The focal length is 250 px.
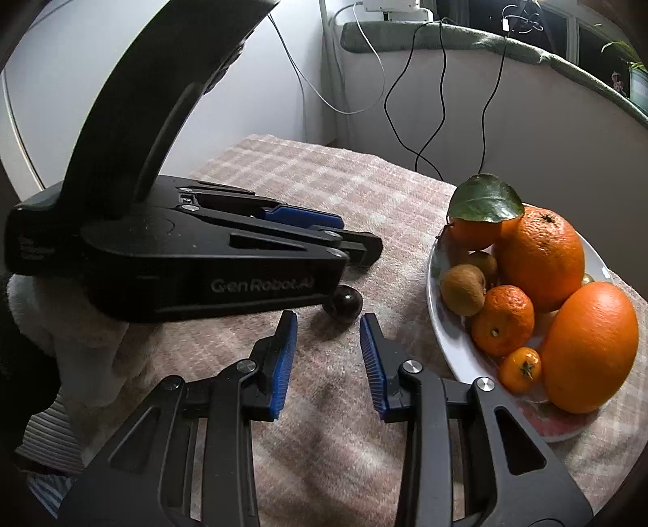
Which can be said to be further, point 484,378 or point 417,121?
point 417,121

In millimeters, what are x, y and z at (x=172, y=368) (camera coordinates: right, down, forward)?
(-109, 80, 140)

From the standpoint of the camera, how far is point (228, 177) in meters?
0.30

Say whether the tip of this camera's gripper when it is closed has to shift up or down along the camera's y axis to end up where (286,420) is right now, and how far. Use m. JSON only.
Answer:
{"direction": "down", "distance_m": 0.056}

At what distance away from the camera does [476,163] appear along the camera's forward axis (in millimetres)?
438

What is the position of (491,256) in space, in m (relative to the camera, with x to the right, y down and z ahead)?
(0.107, 0.000, 0.135)

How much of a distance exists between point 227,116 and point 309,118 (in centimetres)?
22.4

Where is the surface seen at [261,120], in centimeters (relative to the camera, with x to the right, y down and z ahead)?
(-12.8, -27.0, 43.5)

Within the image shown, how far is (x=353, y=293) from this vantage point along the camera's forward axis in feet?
0.50

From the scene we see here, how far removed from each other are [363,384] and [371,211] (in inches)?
5.95

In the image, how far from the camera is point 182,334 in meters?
0.16

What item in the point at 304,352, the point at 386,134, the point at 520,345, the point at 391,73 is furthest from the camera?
the point at 386,134

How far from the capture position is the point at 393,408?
6.4 cm

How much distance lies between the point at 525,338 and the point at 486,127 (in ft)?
1.49

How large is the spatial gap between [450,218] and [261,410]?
0.14 metres

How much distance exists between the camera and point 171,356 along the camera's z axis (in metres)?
0.15

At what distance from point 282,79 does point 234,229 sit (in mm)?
499

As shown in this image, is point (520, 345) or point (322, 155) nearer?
point (520, 345)

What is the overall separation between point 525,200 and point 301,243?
558 mm

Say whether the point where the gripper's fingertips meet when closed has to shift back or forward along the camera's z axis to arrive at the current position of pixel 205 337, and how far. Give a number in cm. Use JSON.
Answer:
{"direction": "forward", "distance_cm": 2.8}

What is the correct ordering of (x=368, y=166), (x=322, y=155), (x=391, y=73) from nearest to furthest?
(x=368, y=166), (x=322, y=155), (x=391, y=73)

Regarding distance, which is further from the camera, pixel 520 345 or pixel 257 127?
pixel 257 127

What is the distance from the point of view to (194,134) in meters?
0.34

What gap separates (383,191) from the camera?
0.24 m

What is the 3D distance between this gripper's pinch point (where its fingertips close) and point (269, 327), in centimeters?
5.1

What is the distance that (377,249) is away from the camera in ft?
0.49

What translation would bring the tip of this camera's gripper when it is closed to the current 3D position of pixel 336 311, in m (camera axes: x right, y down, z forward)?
(0.005, -0.003, 0.020)
